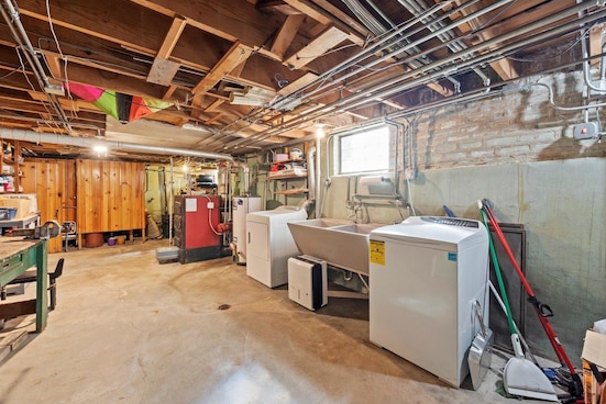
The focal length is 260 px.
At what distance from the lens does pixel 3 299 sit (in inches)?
113

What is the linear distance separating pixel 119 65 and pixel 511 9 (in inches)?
106

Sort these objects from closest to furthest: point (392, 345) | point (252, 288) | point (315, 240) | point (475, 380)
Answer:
point (475, 380) → point (392, 345) → point (315, 240) → point (252, 288)

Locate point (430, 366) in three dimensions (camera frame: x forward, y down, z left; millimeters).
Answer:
(1995, 1235, -961)

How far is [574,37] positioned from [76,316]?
530cm

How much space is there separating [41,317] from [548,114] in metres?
4.94

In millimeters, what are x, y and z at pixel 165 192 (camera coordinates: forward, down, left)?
(8372, -313, 4459)

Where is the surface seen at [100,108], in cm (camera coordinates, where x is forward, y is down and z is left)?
(271, -100, 215)

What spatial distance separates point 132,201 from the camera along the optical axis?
672 cm

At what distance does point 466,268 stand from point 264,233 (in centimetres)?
260

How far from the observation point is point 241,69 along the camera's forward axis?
206 cm

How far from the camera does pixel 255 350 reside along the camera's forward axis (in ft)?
7.50

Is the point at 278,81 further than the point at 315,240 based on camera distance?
No

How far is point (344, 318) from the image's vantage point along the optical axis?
2.88 metres

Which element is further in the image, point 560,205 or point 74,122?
point 74,122

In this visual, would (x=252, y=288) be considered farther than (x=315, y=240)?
Yes

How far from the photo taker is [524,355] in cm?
210

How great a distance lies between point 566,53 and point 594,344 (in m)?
2.10

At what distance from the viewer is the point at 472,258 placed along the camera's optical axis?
6.48ft

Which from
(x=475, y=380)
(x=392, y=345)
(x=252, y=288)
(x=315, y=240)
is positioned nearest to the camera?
(x=475, y=380)

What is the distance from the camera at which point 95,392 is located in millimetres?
1814

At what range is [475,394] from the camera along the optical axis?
1822mm

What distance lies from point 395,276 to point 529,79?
203 cm
